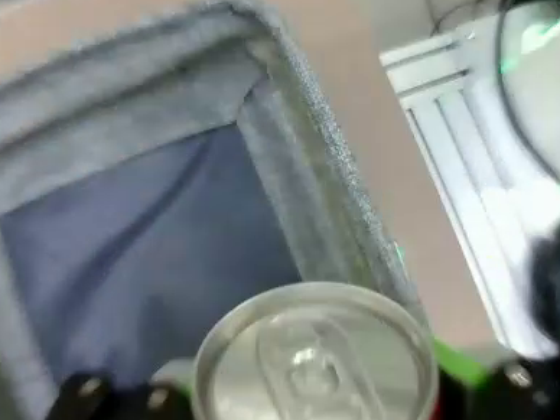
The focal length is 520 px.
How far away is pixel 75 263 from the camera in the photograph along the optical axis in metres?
0.29

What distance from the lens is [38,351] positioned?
0.28 meters

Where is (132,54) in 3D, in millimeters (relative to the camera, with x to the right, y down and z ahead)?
(-75, -77, 249)

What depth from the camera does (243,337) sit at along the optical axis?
0.12 metres

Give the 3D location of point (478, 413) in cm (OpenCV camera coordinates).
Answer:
(3.7, 3.9, 8.9)

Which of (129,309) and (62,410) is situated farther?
(129,309)

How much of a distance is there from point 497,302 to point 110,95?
14.63 inches

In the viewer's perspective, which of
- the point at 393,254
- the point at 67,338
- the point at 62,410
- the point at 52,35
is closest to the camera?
the point at 62,410

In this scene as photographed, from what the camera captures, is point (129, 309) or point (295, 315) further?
point (129, 309)

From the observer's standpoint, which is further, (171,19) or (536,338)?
(536,338)

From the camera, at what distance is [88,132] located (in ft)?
0.94

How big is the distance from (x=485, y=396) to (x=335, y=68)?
0.27 meters

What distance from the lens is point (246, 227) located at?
0.30m

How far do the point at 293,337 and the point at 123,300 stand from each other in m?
0.20

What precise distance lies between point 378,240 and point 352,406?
13.0cm

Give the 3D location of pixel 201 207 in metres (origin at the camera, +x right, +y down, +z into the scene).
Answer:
(-0.045, -0.001, 0.301)

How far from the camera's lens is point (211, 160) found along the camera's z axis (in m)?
0.31

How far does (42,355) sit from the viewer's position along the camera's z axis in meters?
0.28

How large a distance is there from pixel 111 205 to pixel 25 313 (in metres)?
0.08

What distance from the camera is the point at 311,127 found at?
255 millimetres

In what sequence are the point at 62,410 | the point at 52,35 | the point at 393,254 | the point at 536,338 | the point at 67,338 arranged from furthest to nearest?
the point at 536,338, the point at 52,35, the point at 67,338, the point at 393,254, the point at 62,410

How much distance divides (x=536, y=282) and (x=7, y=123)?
44.1cm

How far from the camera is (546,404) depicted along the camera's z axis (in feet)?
0.31
